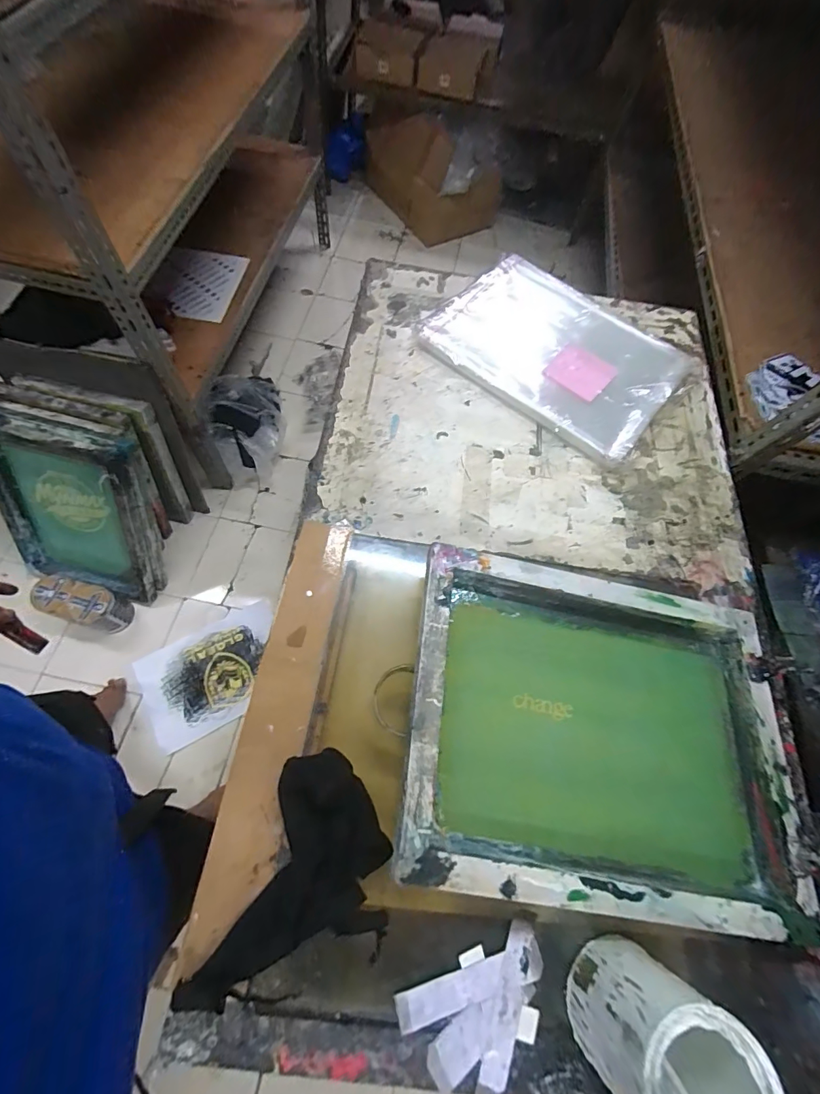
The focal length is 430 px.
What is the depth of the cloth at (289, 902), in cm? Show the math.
Edges: (341, 753), (216, 1012)
True size: about 31.0 cm
Apparent size = sqrt((341 - 216)^2 + (1012 - 753)^2) = 288 px
Depth = focal length * true size / apparent size = 430 * 31.0 / 288 = 46.3 cm
